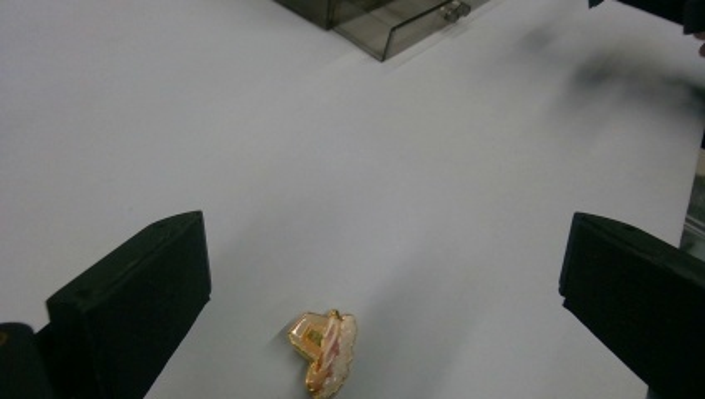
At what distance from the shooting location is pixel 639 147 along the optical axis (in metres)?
0.30

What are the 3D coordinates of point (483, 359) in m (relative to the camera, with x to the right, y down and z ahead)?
(0.064, 0.079, 0.176)

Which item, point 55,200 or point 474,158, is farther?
point 474,158

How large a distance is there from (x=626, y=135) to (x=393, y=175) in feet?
0.72

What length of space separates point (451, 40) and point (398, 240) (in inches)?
9.75

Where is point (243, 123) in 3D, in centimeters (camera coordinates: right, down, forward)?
(-7.5, -5.3, 24.9)

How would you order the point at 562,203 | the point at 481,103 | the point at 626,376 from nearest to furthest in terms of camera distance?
the point at 626,376
the point at 562,203
the point at 481,103

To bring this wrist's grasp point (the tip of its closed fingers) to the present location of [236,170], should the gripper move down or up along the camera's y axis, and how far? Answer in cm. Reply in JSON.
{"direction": "up", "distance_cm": 2.6}

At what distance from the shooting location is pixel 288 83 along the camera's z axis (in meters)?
0.28

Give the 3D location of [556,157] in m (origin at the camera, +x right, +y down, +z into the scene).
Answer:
(0.156, -0.033, 0.275)

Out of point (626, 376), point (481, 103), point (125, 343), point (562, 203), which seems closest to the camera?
point (125, 343)

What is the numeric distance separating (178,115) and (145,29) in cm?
11.1

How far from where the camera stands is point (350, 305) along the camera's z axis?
0.18m

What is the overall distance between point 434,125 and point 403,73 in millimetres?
66

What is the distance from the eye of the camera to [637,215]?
0.820 feet

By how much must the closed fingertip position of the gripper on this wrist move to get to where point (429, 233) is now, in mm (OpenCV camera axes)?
(37, 13, 104)

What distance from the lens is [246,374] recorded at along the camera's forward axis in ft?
0.52

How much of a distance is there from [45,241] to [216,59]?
0.575 ft

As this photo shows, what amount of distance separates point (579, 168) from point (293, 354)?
9.61 inches

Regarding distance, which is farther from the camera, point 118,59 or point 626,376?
point 118,59

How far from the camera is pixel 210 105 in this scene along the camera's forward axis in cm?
25.4

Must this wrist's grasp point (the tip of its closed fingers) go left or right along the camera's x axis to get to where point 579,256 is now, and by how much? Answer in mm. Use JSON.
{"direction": "right", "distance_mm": 42}

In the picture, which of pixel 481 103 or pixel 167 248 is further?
pixel 481 103

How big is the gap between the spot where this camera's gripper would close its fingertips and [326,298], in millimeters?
87

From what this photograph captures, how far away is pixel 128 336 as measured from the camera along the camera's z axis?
6.2 centimetres

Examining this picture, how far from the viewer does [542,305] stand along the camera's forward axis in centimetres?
19.9

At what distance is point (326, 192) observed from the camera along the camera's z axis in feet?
0.74
